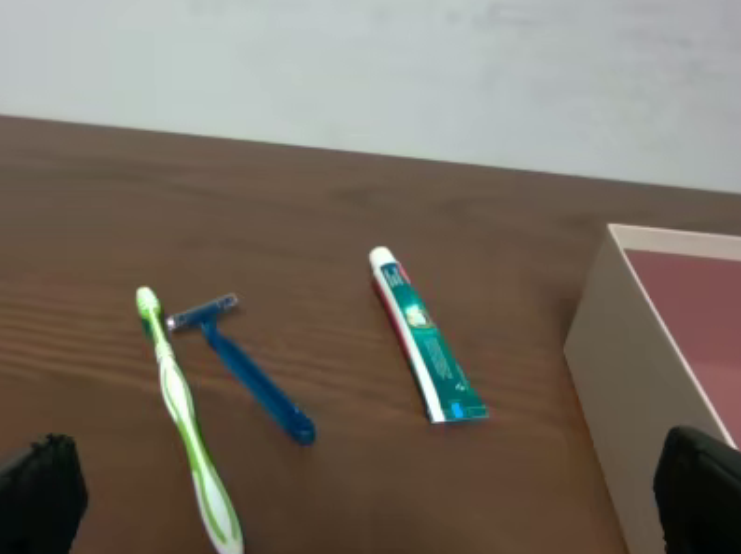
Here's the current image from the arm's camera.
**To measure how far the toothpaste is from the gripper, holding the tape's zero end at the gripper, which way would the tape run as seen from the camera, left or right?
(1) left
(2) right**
2

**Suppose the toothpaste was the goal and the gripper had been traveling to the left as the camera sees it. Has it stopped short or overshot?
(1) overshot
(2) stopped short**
1

